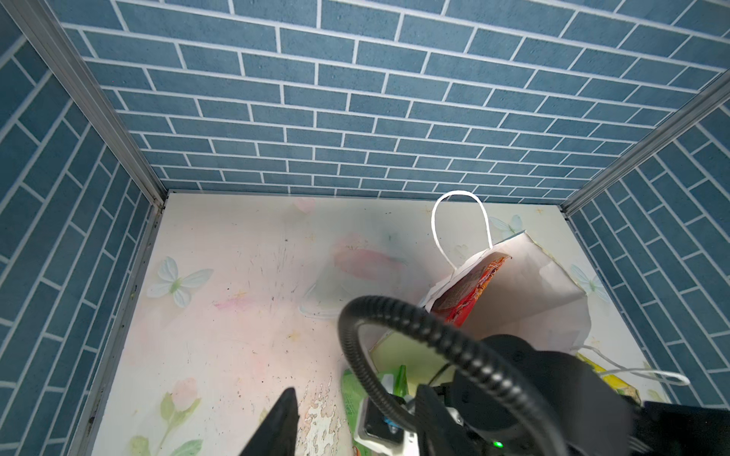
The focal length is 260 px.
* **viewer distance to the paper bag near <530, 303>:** 400 mm
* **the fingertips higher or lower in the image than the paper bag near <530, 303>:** Lower
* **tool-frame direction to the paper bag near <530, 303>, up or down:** Down
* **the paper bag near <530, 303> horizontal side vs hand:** Right
